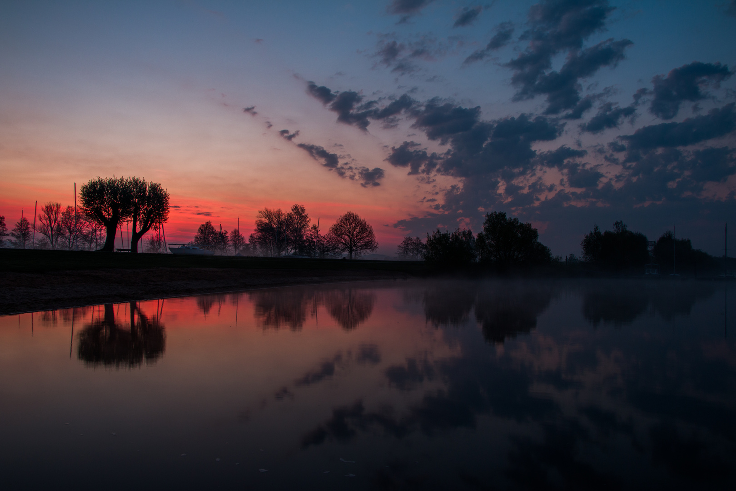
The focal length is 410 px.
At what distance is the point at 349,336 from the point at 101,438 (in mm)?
7239

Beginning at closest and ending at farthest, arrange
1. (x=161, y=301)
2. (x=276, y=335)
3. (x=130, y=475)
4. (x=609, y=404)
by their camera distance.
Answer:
(x=130, y=475) < (x=609, y=404) < (x=276, y=335) < (x=161, y=301)

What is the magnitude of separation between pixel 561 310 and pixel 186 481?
19280 mm

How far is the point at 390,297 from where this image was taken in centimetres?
2589

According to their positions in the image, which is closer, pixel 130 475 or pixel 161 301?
pixel 130 475

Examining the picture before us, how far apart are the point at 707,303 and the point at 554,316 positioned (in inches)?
617

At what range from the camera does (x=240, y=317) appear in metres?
14.7

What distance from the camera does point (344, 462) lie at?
4.36 metres

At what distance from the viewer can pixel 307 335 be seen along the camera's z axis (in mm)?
11477

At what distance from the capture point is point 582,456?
4.59 metres

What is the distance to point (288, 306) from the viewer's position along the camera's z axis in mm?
18266

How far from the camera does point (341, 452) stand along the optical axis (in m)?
4.57

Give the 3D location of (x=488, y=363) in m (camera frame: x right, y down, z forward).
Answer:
(2.55, 2.49, 8.67)

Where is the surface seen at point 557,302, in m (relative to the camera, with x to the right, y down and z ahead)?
(11.37, 3.39, 24.61)

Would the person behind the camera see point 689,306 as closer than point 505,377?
No

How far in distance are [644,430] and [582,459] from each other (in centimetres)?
149

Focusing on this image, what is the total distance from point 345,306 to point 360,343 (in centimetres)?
881

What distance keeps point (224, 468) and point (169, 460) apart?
64 centimetres

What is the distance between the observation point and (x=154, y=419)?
535 centimetres

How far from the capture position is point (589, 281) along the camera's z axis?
66.5 metres

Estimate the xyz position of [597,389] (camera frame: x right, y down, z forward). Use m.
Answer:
(3.95, 2.48, 7.07)

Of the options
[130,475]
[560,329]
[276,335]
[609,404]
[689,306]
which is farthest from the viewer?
[689,306]

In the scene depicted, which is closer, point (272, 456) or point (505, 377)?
point (272, 456)
